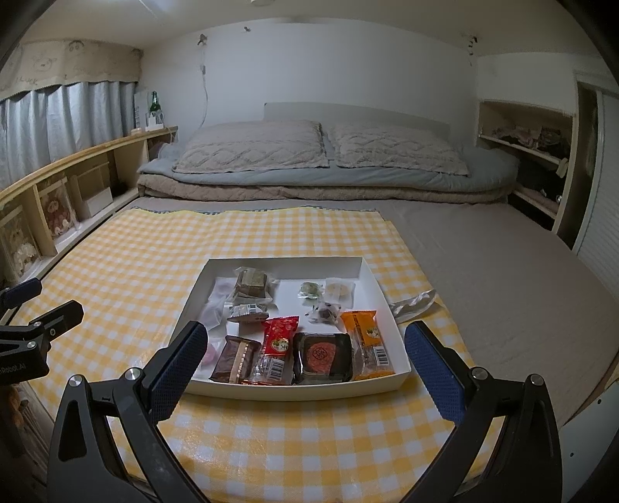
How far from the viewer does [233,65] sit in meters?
1.02

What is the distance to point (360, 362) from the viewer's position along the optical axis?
28.5cm

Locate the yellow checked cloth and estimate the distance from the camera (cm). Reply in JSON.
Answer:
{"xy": [115, 263], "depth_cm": 49.2}

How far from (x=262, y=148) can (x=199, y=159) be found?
0.973 feet

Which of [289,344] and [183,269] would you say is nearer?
[289,344]

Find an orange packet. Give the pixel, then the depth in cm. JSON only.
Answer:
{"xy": [363, 332], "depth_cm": 32.4}

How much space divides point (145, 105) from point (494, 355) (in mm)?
1893

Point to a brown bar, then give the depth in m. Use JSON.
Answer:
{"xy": [235, 358], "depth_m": 0.296}

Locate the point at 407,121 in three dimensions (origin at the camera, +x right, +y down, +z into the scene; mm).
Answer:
(616, -812, 1212)

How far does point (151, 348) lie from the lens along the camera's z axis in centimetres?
31.3

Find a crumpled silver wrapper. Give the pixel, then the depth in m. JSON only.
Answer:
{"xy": [412, 304], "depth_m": 0.398}

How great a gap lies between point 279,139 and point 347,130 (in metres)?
0.35

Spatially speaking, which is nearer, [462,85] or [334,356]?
[334,356]

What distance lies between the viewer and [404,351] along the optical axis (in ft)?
0.89

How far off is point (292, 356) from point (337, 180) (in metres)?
0.78

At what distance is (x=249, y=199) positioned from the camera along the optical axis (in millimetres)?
945

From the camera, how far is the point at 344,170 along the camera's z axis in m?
0.94

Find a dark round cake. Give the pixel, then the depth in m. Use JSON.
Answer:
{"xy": [323, 356], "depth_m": 0.287}

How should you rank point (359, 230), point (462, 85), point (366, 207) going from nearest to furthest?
point (359, 230) → point (366, 207) → point (462, 85)

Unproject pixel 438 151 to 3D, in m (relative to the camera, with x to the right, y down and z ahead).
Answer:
(0.652, -0.507, 0.979)

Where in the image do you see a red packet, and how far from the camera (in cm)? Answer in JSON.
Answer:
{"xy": [279, 339], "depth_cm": 31.3}

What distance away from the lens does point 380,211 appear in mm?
836

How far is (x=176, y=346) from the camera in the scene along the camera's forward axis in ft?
0.28
